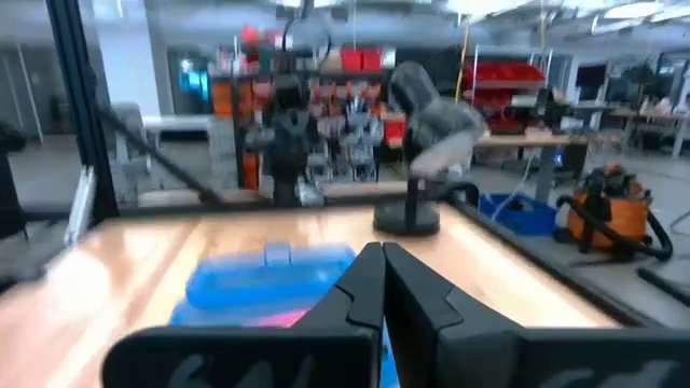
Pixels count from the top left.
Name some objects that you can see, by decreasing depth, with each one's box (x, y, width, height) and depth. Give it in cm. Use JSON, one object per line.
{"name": "storage shelf", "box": [474, 80, 72, 9], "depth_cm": 381.2}
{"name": "blue storage bin", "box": [480, 193, 76, 43], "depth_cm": 261.9}
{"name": "wooden workbench", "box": [477, 128, 145, 76], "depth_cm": 256.8}
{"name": "red storage bin", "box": [384, 120, 22, 27], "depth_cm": 242.7}
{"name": "orange vacuum cleaner", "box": [554, 165, 119, 96], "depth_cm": 227.6}
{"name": "storage shelf", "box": [211, 70, 175, 12], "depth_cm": 225.9}
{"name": "red storage bin", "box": [361, 50, 21, 22], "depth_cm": 220.7}
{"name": "red storage bin", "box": [341, 50, 21, 22], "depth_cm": 216.4}
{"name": "wooden workbench", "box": [0, 206, 618, 182], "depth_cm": 47.4}
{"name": "desk lamp", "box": [374, 61, 114, 175], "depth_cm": 46.6}
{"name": "blue plastic box", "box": [169, 244, 230, 144], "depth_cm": 40.1}
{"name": "pink object", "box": [248, 309, 60, 19], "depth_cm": 37.0}

